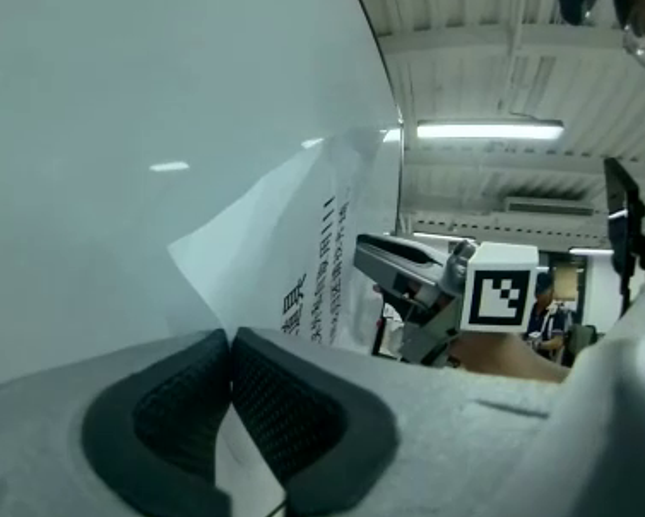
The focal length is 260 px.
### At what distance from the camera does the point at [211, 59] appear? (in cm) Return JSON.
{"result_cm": 8.9}

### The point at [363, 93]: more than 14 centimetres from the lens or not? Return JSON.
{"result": true}

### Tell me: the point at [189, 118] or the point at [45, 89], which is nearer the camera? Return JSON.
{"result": "point at [45, 89]"}

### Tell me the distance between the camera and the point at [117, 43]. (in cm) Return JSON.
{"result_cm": 4.9}

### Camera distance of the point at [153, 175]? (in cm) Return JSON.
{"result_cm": 7.9}

